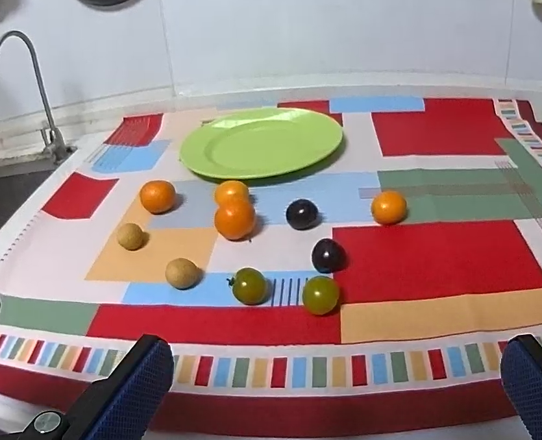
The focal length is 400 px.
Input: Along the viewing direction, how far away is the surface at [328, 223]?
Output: 38.6 centimetres.
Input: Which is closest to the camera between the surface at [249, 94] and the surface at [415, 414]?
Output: The surface at [415, 414].
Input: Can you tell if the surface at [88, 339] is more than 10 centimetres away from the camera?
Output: Yes.
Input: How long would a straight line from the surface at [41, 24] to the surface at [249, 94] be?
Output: 45.0 centimetres.
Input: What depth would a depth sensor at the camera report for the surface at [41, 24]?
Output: 61.5 centimetres.
